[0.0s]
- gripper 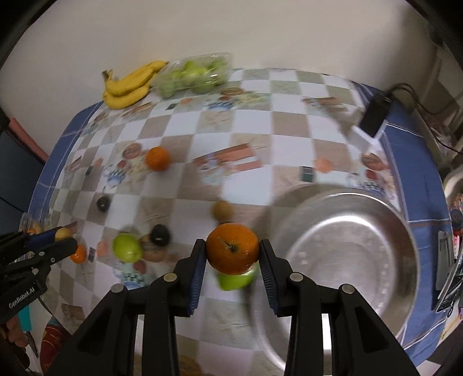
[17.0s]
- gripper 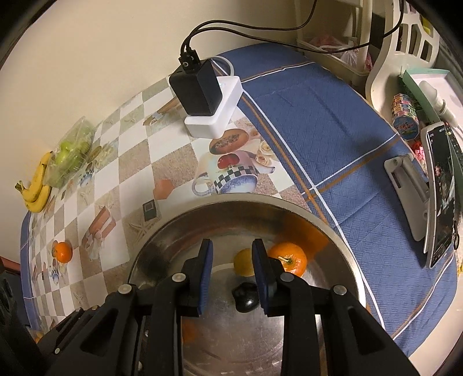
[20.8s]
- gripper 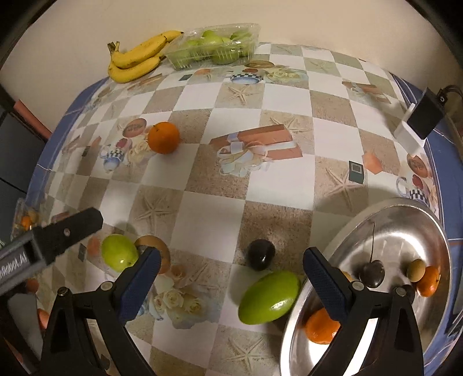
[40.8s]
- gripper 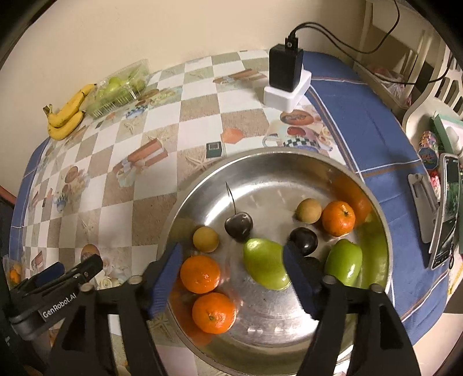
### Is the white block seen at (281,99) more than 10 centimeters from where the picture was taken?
yes

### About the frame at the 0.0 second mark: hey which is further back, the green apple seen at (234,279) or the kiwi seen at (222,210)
the kiwi

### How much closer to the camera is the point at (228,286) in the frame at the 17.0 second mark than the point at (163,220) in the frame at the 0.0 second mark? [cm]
7.7 centimeters

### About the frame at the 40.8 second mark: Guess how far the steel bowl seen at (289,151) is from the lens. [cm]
17.4 centimeters

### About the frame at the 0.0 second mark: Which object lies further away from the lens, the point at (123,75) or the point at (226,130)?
the point at (123,75)

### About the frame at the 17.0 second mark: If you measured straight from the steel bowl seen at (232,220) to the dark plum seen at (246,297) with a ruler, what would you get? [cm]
7.3 centimeters

